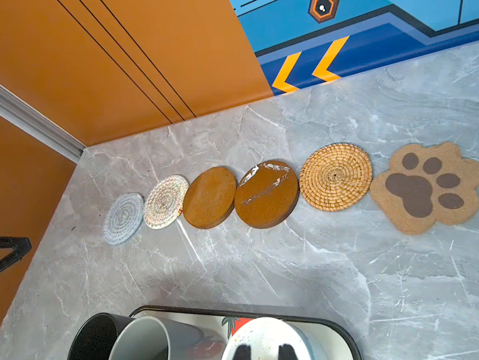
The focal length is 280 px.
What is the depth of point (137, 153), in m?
0.664
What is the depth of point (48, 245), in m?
0.643
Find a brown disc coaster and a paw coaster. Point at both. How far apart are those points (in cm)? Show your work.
Brown disc coaster: pixel (265, 200), depth ≈ 43.5 cm
Paw coaster: pixel (424, 193), depth ≈ 34.7 cm
Offset in the image plane ≈ 19.7 cm
Depth offset = 43.5 - 34.7 = 8.8 cm
Distance = √(offset in the image plane² + depth offset²) = √(19.7² + 8.8²) = 21.6 cm
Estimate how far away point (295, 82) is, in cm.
55.4
